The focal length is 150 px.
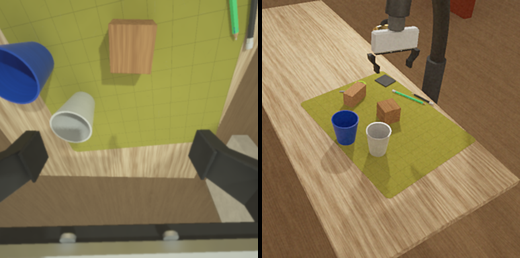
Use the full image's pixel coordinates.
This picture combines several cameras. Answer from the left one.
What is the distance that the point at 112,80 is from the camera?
0.985 ft

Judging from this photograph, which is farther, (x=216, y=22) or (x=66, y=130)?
(x=66, y=130)

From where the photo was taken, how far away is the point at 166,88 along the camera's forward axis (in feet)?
1.019

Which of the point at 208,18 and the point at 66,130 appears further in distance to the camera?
the point at 66,130

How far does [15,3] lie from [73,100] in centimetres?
16.2

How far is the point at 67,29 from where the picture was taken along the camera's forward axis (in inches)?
9.60

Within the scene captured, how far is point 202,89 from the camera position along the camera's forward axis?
1.022 ft

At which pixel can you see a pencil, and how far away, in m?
[251, 23], 0.233 m

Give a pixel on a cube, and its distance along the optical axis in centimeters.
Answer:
(132, 46), 20.4 centimeters

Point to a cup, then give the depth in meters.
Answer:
[73,122], 0.318 meters

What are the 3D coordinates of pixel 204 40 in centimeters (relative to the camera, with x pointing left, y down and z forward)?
(-12.3, -14.6, 25.4)

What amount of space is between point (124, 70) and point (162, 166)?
35.7 centimetres

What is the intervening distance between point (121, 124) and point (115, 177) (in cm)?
171.0

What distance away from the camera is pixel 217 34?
0.249 metres

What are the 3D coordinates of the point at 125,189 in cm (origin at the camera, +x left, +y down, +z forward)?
(5.7, 85.3, 214.4)

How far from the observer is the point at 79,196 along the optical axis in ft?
7.688

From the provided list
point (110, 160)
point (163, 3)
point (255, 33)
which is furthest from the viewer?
point (110, 160)

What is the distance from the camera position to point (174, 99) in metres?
0.327

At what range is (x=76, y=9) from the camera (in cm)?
22.7
